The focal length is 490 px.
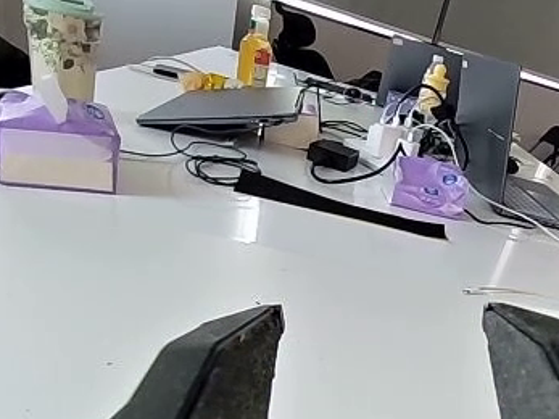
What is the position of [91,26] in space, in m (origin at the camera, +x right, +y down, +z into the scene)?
(-0.225, -0.220, 0.706)

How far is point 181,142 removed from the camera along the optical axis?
2.472ft

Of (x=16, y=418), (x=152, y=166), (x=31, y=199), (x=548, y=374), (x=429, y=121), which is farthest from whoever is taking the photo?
(x=429, y=121)

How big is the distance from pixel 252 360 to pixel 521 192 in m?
1.00

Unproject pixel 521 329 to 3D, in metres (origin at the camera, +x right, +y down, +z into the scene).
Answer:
(0.040, 0.019, 0.074)

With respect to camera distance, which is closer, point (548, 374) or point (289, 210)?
point (548, 374)

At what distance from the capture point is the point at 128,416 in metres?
0.06

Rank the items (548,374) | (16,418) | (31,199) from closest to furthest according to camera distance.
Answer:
(548,374) < (16,418) < (31,199)

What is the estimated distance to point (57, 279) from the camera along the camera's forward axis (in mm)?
378

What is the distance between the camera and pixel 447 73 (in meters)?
1.44

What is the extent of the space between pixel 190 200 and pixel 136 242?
0.12 metres

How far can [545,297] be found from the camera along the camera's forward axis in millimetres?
523

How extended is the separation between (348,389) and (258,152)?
1.752ft

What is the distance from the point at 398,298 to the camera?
1.473ft

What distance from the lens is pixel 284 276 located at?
448mm

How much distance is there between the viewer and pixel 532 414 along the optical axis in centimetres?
6.6

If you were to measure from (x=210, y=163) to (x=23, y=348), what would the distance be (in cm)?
42.2

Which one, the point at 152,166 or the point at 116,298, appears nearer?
the point at 116,298

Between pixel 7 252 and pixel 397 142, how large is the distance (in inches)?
24.64

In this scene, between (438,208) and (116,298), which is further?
(438,208)

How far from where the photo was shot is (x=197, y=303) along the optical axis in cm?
37.9

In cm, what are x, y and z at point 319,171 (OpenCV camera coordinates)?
(6.4, -5.8, 77.9)

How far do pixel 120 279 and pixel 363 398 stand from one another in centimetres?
20.5
